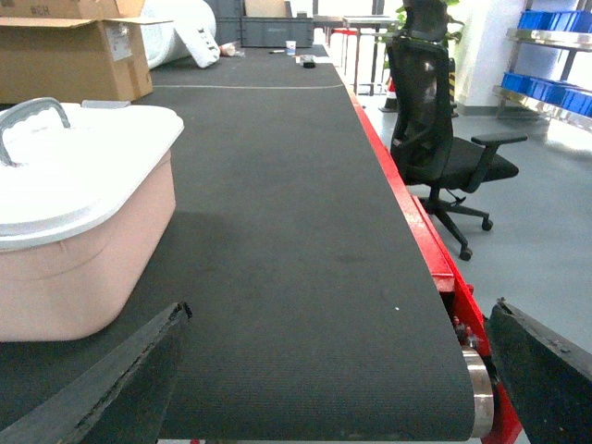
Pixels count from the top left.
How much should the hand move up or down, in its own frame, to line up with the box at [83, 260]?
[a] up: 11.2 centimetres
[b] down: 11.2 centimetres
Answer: [b]
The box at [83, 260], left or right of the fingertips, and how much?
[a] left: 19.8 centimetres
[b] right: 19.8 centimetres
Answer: [a]
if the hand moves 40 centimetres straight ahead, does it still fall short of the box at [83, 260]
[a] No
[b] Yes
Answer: [a]
